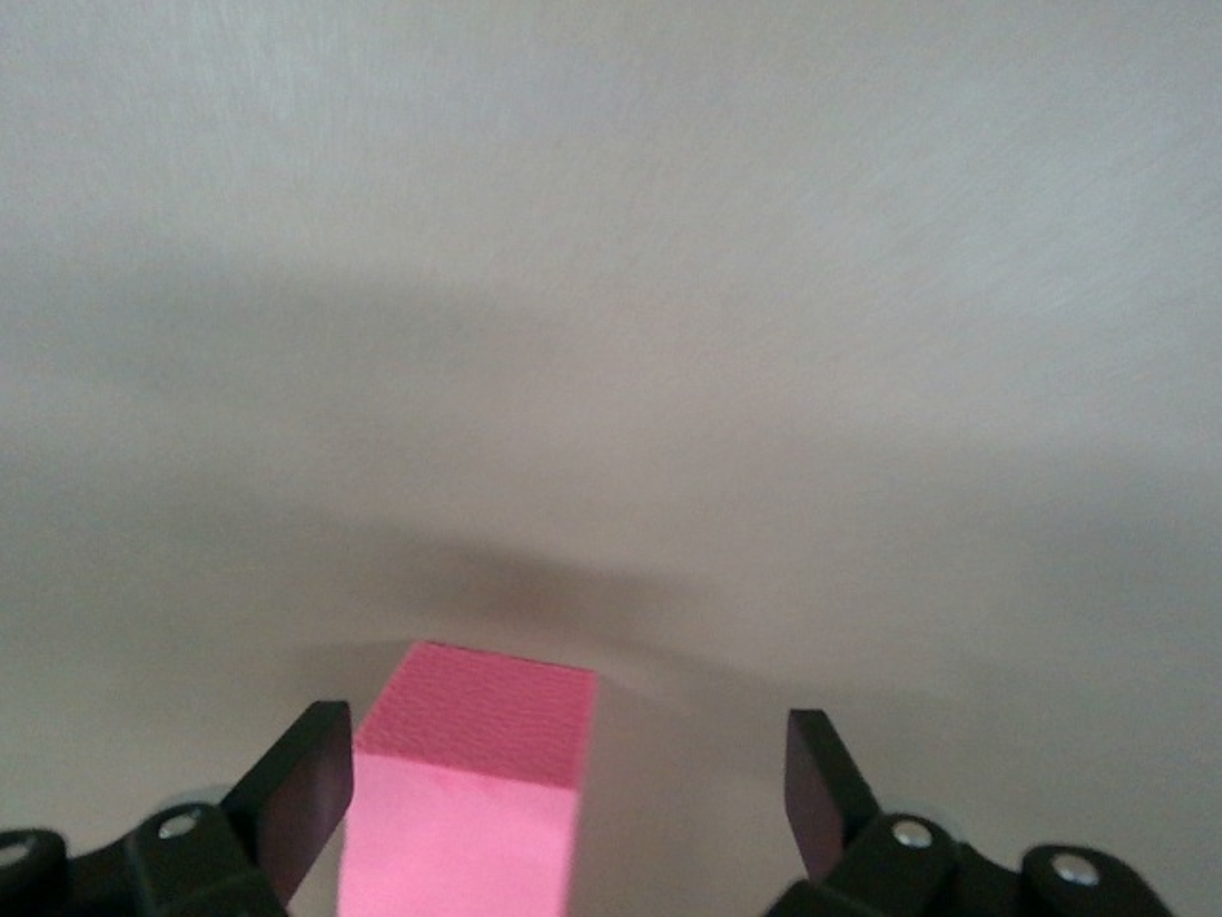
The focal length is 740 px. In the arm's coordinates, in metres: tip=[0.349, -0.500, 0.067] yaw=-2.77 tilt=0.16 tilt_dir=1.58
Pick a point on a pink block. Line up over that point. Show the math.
Pink block: pixel (472, 740)
Spot straight below the gripper: (597, 606)
Gap right in the image ≈ -0.032 m
Gap up in the image ≈ -0.021 m
Image right, in the arm's axes = (cos(yaw), sin(yaw)) = (cos(-2.77), sin(-2.77)) = (-0.932, -0.363)
Image up, in the arm's axes = (-sin(yaw), cos(yaw)) = (0.363, -0.932)
Move = gap right × image right + gap up × image up = -0.032 × (-0.932, -0.363) + (-0.021) × (0.363, -0.932) = (0.022, 0.031) m
Target = tip + move = (0.349, -0.500) + (0.022, 0.031) = (0.371, -0.469) m
Distance to move = √(0.022² + 0.031²) = 0.038 m
Lined up to begin with (within 0.02 m)? 0.038 ≥ 0.02, so no
